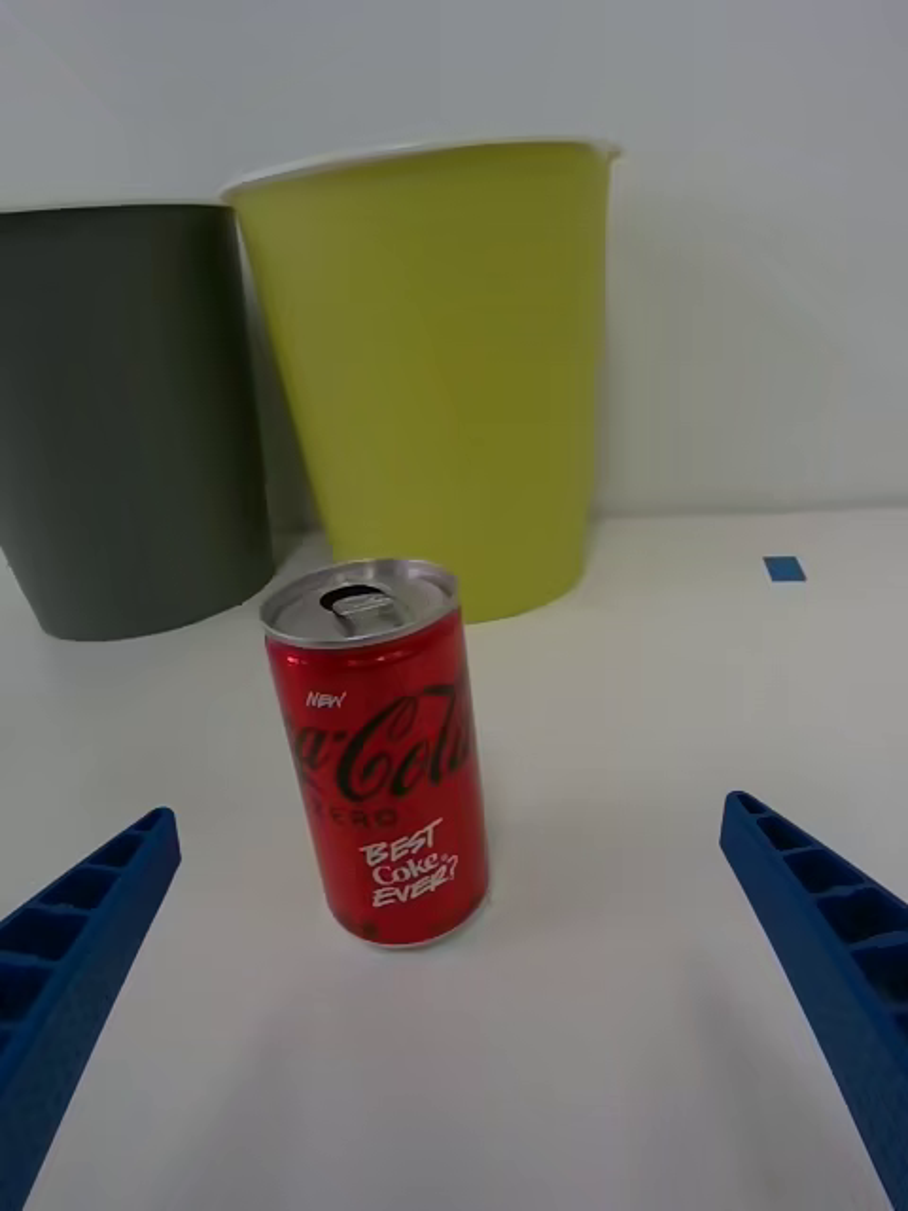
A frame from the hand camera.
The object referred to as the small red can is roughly 111 mm long.
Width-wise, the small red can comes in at 48 mm.
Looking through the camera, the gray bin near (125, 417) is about 390 mm away.
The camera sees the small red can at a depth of 182 mm.
